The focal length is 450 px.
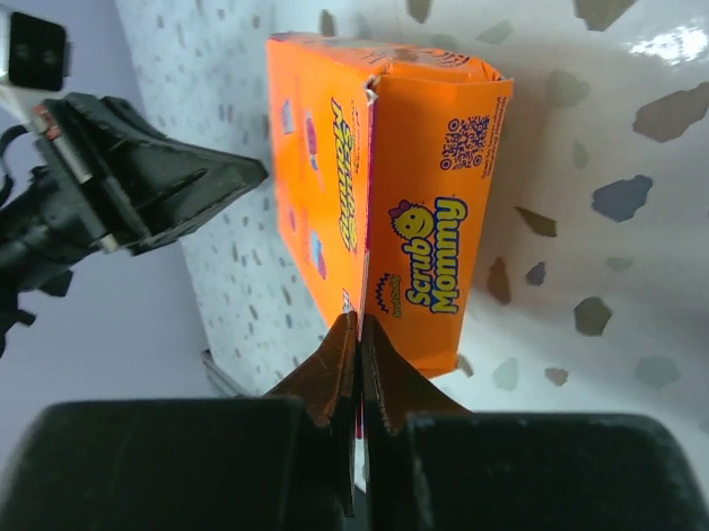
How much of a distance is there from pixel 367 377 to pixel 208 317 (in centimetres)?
64.0

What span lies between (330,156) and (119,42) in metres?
0.726

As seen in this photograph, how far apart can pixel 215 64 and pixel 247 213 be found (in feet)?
0.425

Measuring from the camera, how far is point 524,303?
0.565ft

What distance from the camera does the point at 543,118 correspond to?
0.146 m

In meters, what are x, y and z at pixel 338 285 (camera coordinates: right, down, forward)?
(-0.006, 0.007, 0.158)

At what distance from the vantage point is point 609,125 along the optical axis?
0.129 m

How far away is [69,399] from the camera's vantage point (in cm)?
68.3

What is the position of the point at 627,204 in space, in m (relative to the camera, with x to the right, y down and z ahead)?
(0.082, -0.018, 0.131)

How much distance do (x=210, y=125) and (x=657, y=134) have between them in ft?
1.310

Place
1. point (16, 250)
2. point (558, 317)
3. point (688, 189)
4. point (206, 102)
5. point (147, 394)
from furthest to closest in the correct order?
point (147, 394)
point (206, 102)
point (16, 250)
point (558, 317)
point (688, 189)

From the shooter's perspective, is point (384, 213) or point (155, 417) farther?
point (384, 213)

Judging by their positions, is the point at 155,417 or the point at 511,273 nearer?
the point at 155,417

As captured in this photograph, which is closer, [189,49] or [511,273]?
[511,273]

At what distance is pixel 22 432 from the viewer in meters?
0.653

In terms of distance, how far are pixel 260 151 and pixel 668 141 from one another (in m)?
0.288

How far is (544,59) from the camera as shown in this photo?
0.141 m

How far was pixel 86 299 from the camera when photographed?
68.8 cm

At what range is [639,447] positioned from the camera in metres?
0.031

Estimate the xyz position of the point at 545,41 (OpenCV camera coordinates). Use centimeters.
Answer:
(6.1, -7.1, 13.9)

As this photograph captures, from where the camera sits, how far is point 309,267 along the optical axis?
0.196 meters

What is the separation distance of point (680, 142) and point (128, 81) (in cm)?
77.9

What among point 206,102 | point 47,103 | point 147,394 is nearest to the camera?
point 47,103
